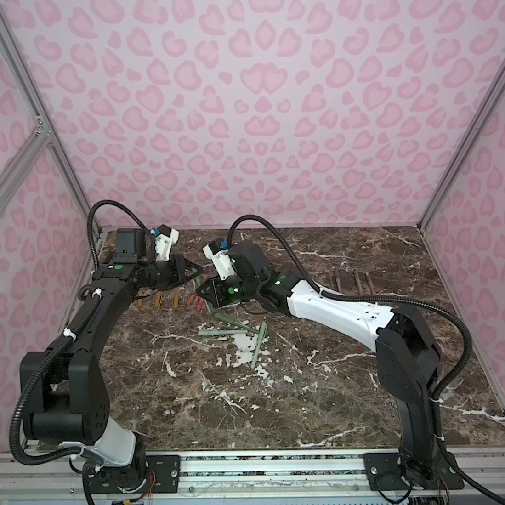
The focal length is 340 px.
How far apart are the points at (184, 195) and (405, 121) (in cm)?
71.2
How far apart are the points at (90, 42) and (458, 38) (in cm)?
87.5
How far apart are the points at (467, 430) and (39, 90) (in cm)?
135.0
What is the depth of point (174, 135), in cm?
100.3
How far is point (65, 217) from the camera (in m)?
1.085
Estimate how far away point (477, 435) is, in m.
0.798
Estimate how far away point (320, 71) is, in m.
0.875
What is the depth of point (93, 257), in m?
0.680
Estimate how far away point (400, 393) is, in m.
0.529
